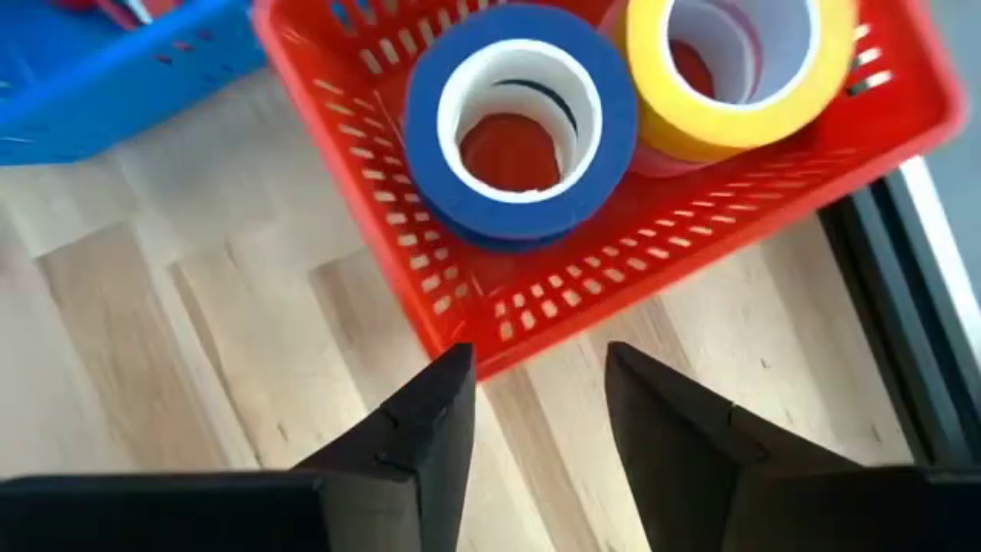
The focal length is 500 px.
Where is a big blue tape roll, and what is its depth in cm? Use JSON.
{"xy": [523, 62], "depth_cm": 13.5}
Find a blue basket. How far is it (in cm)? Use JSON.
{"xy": [97, 78], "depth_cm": 12.6}
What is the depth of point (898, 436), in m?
0.19
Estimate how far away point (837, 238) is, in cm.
18.0
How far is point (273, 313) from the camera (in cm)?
18.5
